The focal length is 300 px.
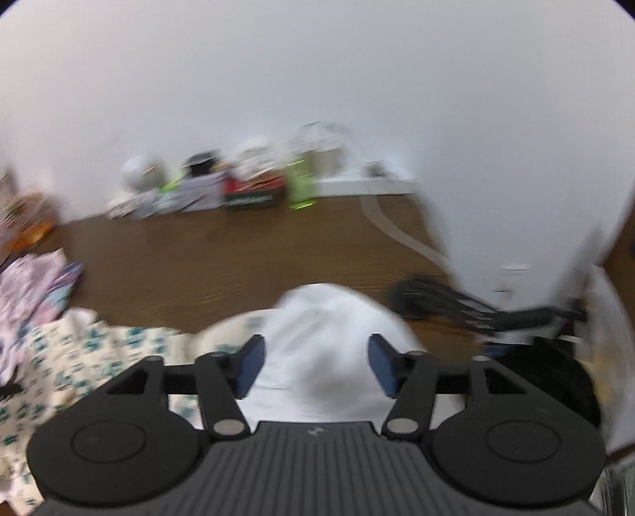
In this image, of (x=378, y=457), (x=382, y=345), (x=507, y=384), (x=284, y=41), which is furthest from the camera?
(x=284, y=41)

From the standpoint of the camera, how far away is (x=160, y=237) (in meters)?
0.425

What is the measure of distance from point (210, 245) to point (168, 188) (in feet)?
0.613

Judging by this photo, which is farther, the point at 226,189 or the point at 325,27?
the point at 226,189

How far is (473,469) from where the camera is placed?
0.128 ft

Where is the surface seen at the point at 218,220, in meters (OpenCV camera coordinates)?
(-0.163, -0.081, 0.438)

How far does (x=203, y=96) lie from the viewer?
1.273 ft

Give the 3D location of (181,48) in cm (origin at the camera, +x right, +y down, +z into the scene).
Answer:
(-22.3, -35.1, 32.3)

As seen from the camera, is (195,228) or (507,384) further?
(195,228)

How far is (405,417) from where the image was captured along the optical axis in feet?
0.192

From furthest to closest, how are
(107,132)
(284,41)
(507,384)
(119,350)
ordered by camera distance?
(107,132)
(284,41)
(119,350)
(507,384)

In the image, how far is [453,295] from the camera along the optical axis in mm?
270

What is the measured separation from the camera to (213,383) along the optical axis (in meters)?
0.072

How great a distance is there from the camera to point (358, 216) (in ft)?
1.315

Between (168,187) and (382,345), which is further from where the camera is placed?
(168,187)

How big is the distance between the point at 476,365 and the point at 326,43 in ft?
1.331

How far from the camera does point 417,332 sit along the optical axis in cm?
25.3

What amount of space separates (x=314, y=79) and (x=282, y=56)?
5.8 centimetres

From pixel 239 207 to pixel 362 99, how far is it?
24.9cm

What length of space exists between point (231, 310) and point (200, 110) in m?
0.345

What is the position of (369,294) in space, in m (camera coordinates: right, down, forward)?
(0.047, 0.023, 0.295)

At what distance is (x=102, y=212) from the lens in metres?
0.547

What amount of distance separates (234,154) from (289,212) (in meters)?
0.147
